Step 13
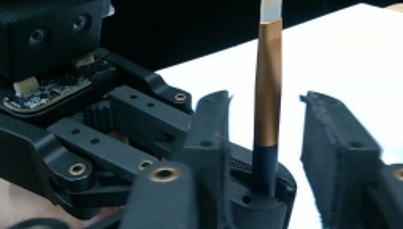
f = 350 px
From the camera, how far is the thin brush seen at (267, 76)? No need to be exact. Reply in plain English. The range from the camera to the thin brush seen at (267, 76) is 9 centimetres.
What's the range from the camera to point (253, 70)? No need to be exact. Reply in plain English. The camera sees point (253, 70) at a depth of 43 centimetres.
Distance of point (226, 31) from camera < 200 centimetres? Yes.
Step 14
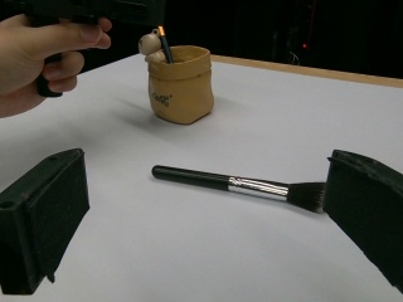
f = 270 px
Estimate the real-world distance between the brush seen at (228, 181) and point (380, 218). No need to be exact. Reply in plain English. As the crow flies, the brush seen at (228, 181) to point (380, 218) is 15 centimetres.
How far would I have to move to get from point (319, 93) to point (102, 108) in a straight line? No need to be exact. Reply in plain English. In the real scene, point (319, 93) and point (102, 108) are separated by 30 centimetres, point to point.
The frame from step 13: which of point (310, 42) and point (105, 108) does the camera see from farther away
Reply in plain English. Of the pair point (310, 42) and point (105, 108), the one farther out is point (310, 42).
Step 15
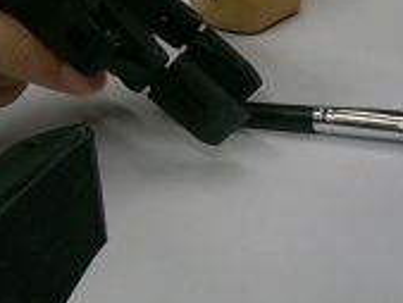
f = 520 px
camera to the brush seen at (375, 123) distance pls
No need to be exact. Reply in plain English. The camera is separated from the brush seen at (375, 123) by 22 centimetres.
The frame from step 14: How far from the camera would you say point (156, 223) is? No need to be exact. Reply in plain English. The estimated depth of point (156, 223) from the camera is 21 centimetres.
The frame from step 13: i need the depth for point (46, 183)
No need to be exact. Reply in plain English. The camera sees point (46, 183) at a depth of 13 centimetres.
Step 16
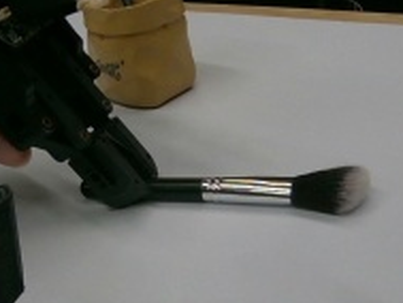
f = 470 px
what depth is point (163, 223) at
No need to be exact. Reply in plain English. Point (163, 223) appears at a camera distance of 23 centimetres.
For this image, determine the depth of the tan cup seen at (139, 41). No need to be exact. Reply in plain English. The z-distance from the camera to the tan cup seen at (139, 41) is 33 centimetres.
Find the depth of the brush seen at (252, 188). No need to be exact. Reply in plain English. In this image, the depth of the brush seen at (252, 188) is roughly 23 centimetres.
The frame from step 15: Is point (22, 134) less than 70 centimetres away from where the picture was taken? Yes.
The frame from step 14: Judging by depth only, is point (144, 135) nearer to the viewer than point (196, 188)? No.
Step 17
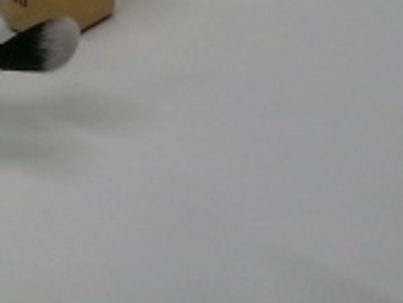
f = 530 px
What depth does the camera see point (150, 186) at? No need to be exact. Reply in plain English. The camera sees point (150, 186) at a depth of 21 centimetres.
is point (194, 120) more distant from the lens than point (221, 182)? Yes.
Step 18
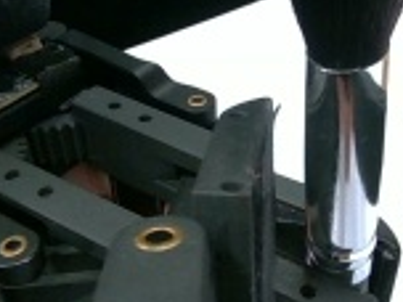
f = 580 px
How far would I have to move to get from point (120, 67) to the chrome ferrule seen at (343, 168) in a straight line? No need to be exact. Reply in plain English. As the crow flies, point (120, 67) to the chrome ferrule seen at (343, 168) is 9 centimetres.
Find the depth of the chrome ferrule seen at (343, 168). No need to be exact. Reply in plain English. The distance between the lens and the chrome ferrule seen at (343, 168) is 8 centimetres.
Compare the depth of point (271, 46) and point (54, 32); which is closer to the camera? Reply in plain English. The nearer to the camera, of point (271, 46) and point (54, 32), is point (54, 32).
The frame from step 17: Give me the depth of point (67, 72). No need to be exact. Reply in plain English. The depth of point (67, 72) is 30 centimetres.
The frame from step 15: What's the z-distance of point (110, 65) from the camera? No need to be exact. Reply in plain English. From the lens, point (110, 65) is about 21 centimetres away.
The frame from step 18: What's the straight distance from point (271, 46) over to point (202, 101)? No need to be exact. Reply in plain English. The distance from point (271, 46) to point (202, 101) is 27 centimetres.
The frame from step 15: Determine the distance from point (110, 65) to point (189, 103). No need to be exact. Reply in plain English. distance from point (110, 65) to point (189, 103) is roughly 4 centimetres
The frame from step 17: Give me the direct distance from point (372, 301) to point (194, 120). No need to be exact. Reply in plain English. Measured point to point, point (372, 301) and point (194, 120) are 11 centimetres apart.
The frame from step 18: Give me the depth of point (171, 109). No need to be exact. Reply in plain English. Point (171, 109) appears at a camera distance of 15 centimetres.
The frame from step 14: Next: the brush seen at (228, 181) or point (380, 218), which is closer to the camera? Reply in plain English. Of the brush seen at (228, 181) and point (380, 218), the shallower in depth is point (380, 218).
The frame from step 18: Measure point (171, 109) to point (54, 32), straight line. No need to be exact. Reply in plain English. The segment joining point (171, 109) and point (54, 32) has a length of 4 centimetres.
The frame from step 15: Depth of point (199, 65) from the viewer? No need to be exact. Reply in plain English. The distance from the camera to point (199, 65) comes out to 23 centimetres.
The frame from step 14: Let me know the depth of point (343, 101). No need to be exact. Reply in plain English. From the lens, point (343, 101) is about 36 centimetres away.
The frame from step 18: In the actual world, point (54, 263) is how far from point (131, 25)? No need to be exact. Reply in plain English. The distance of point (54, 263) from point (131, 25) is about 103 centimetres.
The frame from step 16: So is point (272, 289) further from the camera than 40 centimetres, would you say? No.
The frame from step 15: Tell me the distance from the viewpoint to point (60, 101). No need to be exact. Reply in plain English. The distance from the camera to point (60, 101) is 33 centimetres.
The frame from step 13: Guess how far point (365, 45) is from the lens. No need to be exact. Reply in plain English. Point (365, 45) sits 43 centimetres from the camera.
